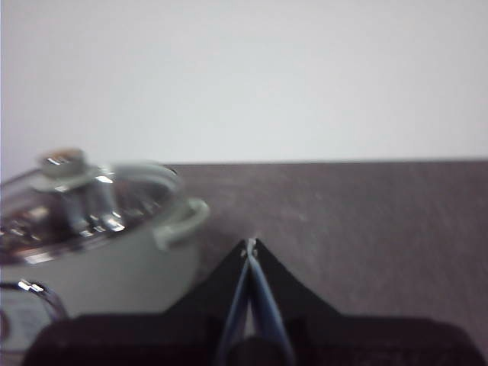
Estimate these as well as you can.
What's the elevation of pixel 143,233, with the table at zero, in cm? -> 12.7
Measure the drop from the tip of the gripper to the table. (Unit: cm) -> 21.0
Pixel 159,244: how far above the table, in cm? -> 10.9
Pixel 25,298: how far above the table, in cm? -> 10.9
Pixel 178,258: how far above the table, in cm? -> 7.9
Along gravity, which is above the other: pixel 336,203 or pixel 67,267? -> pixel 67,267
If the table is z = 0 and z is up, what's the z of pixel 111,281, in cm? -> 9.8
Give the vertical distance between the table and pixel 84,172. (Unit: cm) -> 17.0
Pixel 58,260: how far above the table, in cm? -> 13.4
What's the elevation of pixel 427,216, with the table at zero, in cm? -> 0.0
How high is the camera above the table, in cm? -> 28.5
